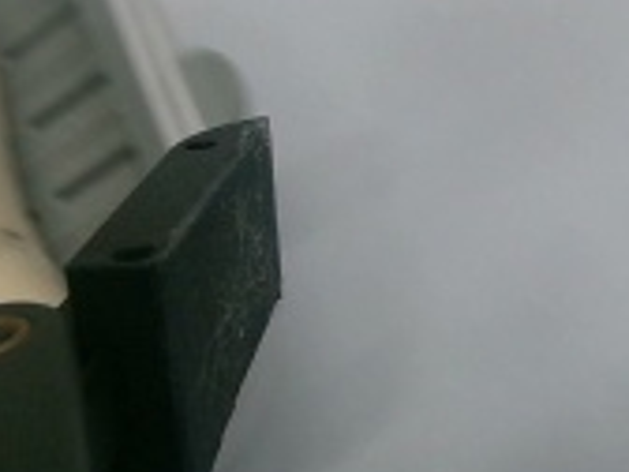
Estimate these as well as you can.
From this vantage point, how far off is the spot at (320, 132)? (Unit: mm)

It's about 210 mm away.

How much distance lies between the spot at (424, 447) and the spot at (54, 196), point to point? (Unit: mm)

Roughly 99 mm in a straight line.

For this image, determine the depth of the spot at (424, 447). (Unit: mm)

Roughly 192 mm from the viewpoint.

Do you think the spot at (54, 196) or the spot at (9, 417) is closer to the camera?

The spot at (9, 417) is in front.

What's the z-distance of the spot at (365, 196) from the camera? (Unit: mm)

205 mm or so.

How far from the camera would you say the spot at (627, 73) is? (Unit: mm)

I'd estimate 203 mm.

I want to know how far the spot at (230, 267) is from the camera. (Unit: mm)

About 98 mm from the camera.

Not the pixel distance, the real one: how far is the spot at (320, 132) from the spot at (365, 196)? (Unit: mm)

I'd say 20 mm.

